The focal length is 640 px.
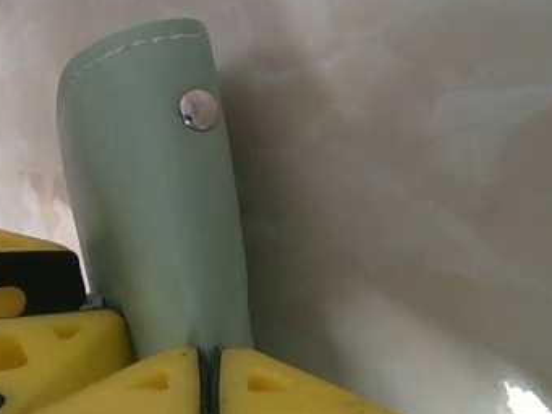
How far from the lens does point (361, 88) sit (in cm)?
10.6

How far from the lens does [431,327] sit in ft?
0.35

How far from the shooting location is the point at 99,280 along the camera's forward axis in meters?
0.12

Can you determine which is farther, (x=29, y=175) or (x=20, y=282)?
(x=29, y=175)

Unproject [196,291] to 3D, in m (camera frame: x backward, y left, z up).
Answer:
(-0.104, 0.013, -0.014)

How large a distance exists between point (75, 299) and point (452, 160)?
8.7 centimetres

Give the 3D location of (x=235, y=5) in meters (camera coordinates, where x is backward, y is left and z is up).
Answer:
(-0.121, 0.008, 0.039)

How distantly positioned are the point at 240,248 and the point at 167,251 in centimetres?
1.3

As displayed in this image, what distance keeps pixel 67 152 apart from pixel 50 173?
81mm

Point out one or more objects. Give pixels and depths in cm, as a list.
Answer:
- snap stud (199, 109): 10.1 cm
- card holder (152, 185): 10.2 cm

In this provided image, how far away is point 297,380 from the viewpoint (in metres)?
0.08

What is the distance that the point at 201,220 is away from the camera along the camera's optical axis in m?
0.10

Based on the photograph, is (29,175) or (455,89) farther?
(29,175)

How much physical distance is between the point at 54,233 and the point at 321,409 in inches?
5.58

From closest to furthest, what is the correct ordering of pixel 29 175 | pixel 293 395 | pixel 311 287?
pixel 293 395 < pixel 311 287 < pixel 29 175

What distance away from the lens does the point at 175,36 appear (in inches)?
3.96

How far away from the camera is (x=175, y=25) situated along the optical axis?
101mm

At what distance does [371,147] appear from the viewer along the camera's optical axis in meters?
0.11
